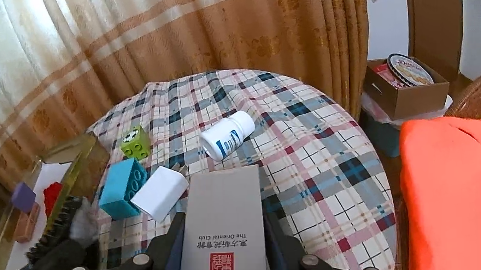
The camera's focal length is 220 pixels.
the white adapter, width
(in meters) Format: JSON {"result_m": 0.053}
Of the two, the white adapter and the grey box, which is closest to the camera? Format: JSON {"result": "grey box"}
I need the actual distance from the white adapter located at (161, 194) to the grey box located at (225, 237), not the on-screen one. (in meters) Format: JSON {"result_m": 0.120}
